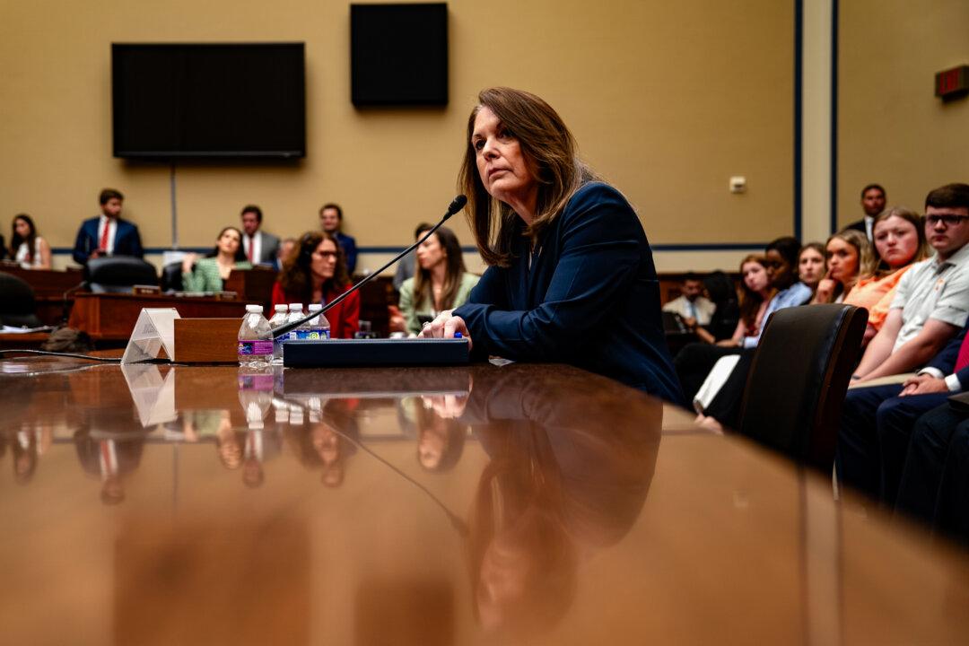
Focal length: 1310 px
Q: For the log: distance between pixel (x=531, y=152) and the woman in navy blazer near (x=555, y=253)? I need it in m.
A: 0.307 metres
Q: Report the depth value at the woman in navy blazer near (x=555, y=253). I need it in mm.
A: 3632 millimetres
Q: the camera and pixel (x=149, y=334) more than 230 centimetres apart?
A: yes
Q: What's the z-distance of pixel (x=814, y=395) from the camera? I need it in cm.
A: 292.1 centimetres
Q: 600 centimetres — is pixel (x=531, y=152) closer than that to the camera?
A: yes
